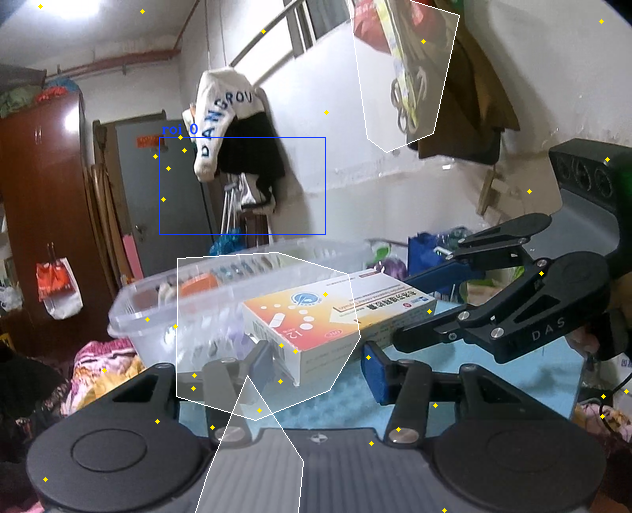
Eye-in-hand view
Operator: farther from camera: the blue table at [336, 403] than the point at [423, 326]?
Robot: Yep
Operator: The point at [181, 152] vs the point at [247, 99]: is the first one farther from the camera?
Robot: Yep
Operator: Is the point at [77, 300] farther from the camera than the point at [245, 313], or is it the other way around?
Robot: point at [77, 300]
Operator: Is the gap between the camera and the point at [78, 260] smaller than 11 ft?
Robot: Yep
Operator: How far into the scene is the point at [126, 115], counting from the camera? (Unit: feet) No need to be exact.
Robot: 7
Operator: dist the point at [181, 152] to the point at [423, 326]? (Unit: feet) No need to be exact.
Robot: 10
